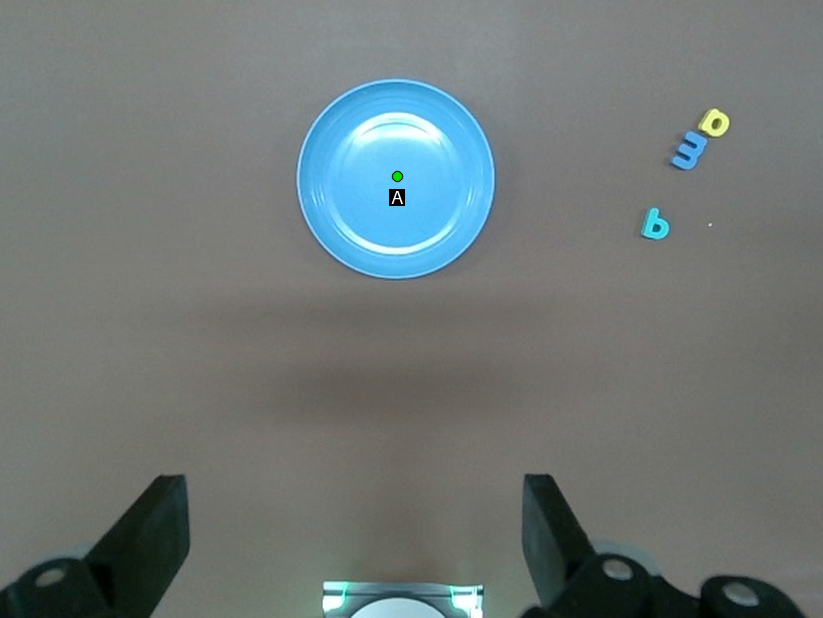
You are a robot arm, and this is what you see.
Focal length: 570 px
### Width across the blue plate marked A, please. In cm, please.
about 20.0 cm

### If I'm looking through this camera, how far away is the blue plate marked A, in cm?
about 58.6 cm

